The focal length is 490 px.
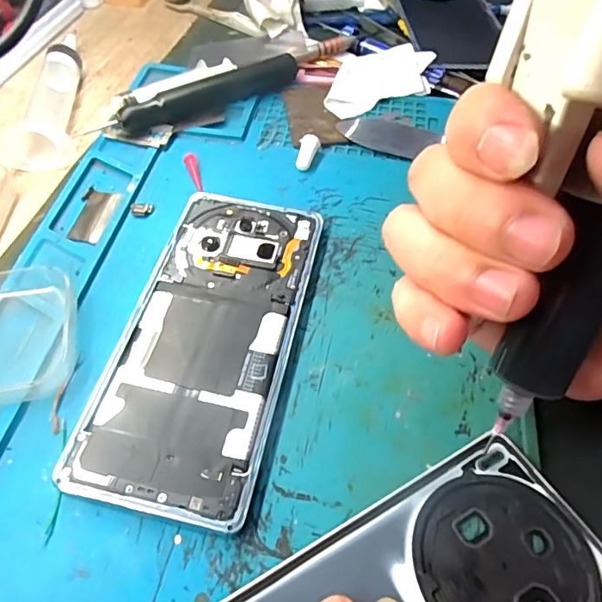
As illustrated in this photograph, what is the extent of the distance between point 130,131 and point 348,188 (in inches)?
5.45

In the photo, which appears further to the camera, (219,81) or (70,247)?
(219,81)

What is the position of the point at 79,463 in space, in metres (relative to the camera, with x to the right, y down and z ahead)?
(-0.083, 0.061, 0.180)

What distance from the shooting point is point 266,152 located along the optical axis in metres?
0.302

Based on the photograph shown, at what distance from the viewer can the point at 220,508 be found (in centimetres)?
17.4

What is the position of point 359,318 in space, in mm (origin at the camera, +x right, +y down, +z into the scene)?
(27, 8, 233)

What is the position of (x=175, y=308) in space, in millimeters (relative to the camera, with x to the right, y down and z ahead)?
(-58, 3, 223)

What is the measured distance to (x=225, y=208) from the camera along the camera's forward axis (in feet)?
0.867

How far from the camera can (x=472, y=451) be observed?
194 millimetres

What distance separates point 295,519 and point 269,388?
2.01 inches

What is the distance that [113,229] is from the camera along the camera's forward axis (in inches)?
10.24

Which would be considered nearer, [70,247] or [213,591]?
[213,591]

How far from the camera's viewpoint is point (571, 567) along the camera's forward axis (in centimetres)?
17.1

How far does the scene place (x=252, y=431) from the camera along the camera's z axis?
0.192 metres

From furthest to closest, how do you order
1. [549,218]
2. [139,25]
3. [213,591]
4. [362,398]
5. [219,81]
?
[139,25], [219,81], [362,398], [213,591], [549,218]

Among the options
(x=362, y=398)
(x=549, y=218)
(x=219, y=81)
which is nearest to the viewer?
(x=549, y=218)

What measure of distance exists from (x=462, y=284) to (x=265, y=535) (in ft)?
0.375

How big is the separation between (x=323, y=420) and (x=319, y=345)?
0.120 feet

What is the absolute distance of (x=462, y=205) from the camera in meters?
0.127

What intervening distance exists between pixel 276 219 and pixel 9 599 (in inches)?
7.67

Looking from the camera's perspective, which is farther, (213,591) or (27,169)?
(27,169)

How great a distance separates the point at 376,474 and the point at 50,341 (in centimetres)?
15.2

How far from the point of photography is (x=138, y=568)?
16.8 centimetres
